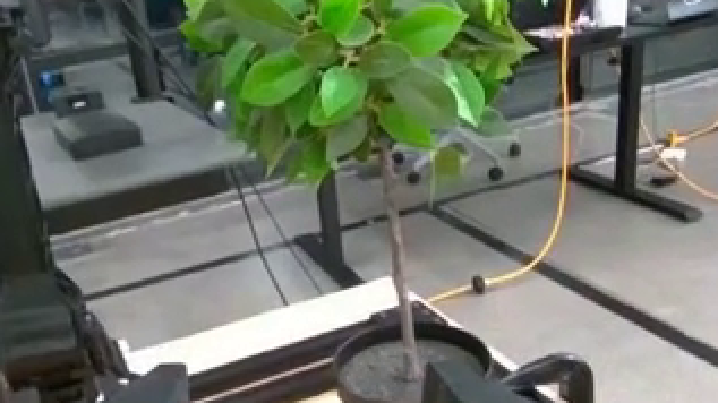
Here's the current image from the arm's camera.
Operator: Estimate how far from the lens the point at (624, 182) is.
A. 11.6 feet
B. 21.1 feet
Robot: A
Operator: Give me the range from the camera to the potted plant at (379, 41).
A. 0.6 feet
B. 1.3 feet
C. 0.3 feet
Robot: B
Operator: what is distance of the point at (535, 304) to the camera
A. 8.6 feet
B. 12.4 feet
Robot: A
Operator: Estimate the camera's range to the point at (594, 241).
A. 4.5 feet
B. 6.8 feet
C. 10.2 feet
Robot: C
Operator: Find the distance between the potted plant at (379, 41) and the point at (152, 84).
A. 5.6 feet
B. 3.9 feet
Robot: B
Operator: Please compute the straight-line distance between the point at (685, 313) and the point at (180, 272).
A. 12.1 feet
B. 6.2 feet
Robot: B
